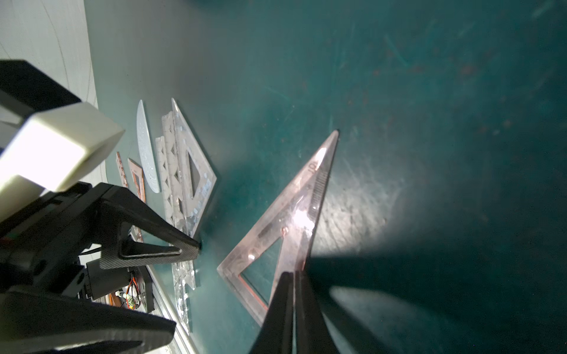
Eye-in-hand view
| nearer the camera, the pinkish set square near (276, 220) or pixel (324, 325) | Pixel (324, 325) |
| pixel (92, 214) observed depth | 14.8 cm |
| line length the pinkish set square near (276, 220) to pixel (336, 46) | 7.9 cm |
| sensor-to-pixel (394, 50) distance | 6.3 cm |
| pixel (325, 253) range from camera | 8.9 cm |
